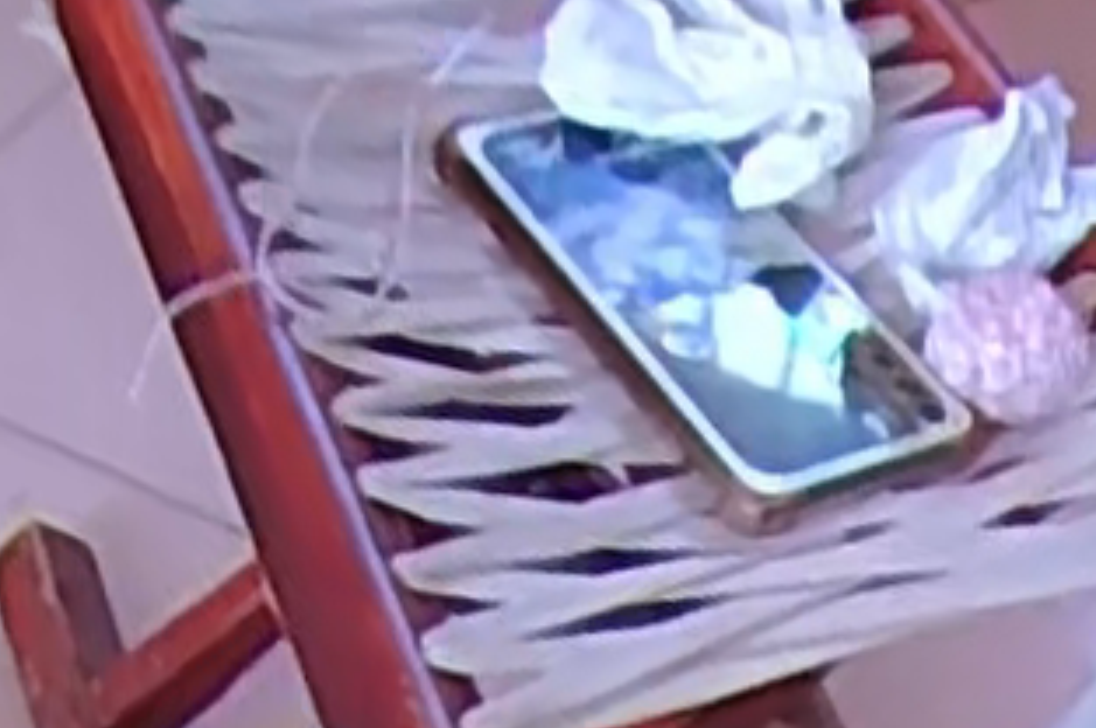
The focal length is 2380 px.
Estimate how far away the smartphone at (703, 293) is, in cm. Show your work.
Edge pixels: (521, 114), (864, 485)
Physical size parallel to the image plane ≈ 13.2 cm
Apparent size = √((864 − 521)² + (485 − 114)²) = 505 px
Depth = focal length × physical size ÷ apparent size = 2380 × 13.2 ÷ 505 = 62.2 cm
